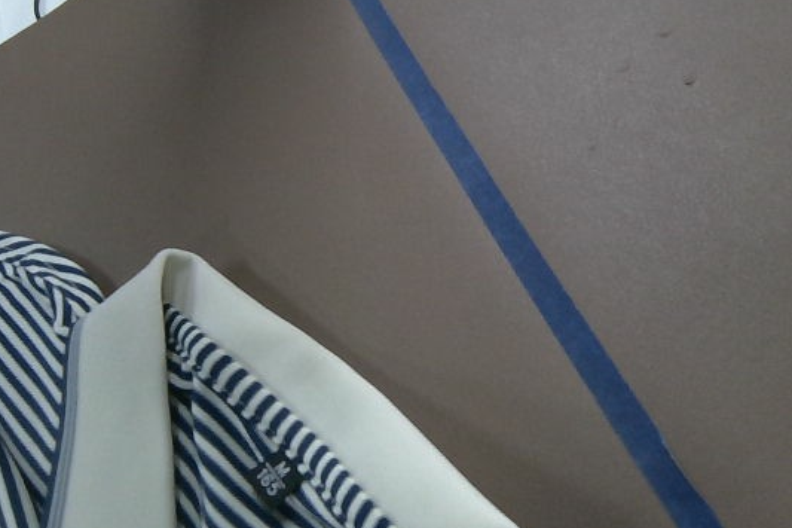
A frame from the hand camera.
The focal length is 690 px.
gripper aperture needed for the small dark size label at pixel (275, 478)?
14 mm

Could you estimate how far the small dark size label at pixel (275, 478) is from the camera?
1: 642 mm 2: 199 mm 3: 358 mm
2

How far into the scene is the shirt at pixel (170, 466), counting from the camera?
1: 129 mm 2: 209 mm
2

